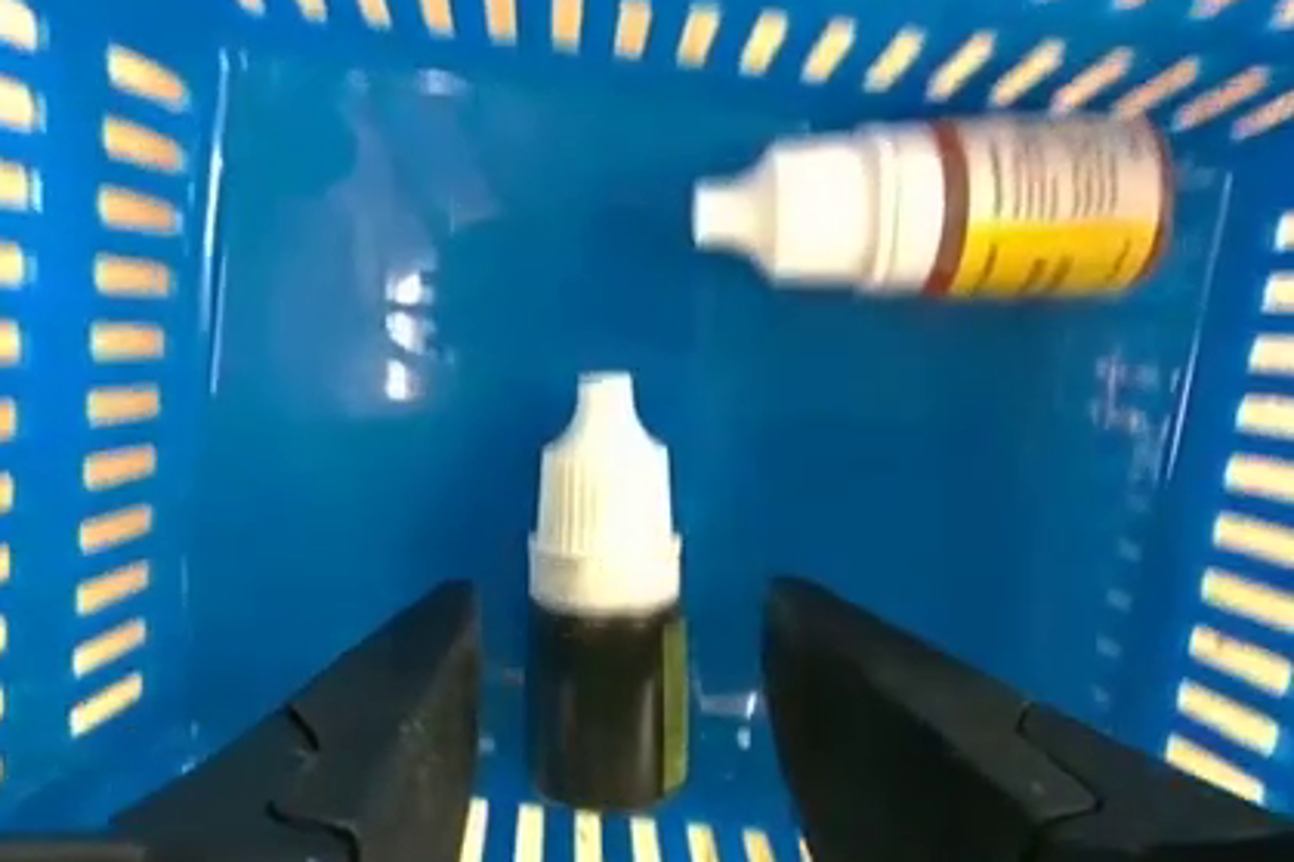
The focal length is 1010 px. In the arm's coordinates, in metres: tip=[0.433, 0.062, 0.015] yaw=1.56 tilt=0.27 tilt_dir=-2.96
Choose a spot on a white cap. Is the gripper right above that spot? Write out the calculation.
White cap: at (606, 511)
Where the gripper would land: (644, 635)
Gap right in the image ≈ -0.004 m
Gap up in the image ≈ 0.014 m
Image right, in the arm's axes = (cos(yaw), sin(yaw)) = (cos(1.56), sin(1.56)) = (0.011, 1.000)
Image up, in the arm's axes = (-sin(yaw), cos(yaw)) = (-1.000, 0.011)
Move = gap right · image right + gap up · image up = -0.004 · (0.011, 1.000) + 0.014 · (-1.000, 0.011) = (-0.014, -0.004) m
Goal = tip + move = (0.433, 0.062) + (-0.014, -0.004) = (0.419, 0.058) m
Length of the move = √((-0.014)² + (-0.004)²) = 0.015 m
Lined up (within 0.02 m)? 0.015 < 0.02, so yes
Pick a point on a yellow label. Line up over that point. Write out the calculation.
Yellow label: at (958, 211)
Where the gripper would land: (644, 635)
Gap right in the image ≈ 0.033 m
Gap up in the image ≈ 0.045 m
Image right, in the arm's axes = (cos(yaw), sin(yaw)) = (cos(1.56), sin(1.56)) = (0.011, 1.000)
Image up, in the arm's axes = (-sin(yaw), cos(yaw)) = (-1.000, 0.011)
Move = gap right · image right + gap up · image up = 0.033 · (0.011, 1.000) + 0.045 · (-1.000, 0.011) = (-0.045, 0.033) m
Goal = tip + move = (0.433, 0.062) + (-0.045, 0.033) = (0.388, 0.095) m
Length of the move = √((-0.045)² + 0.033²) = 0.056 m
Lined up before the move (within 0.02 m)? 0.056 ≥ 0.02, so no
